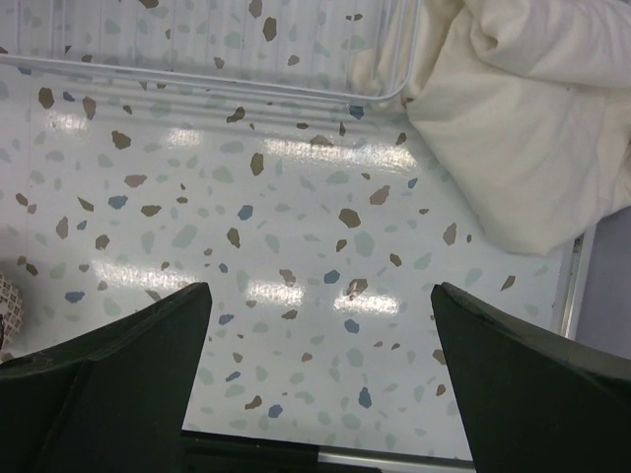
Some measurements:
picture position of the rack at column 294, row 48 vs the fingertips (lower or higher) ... higher
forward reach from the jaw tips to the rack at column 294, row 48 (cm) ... 27.2
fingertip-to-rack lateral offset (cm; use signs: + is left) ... 2.5
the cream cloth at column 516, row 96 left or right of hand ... right
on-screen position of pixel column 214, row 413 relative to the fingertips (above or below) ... below
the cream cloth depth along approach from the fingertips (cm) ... 18.4
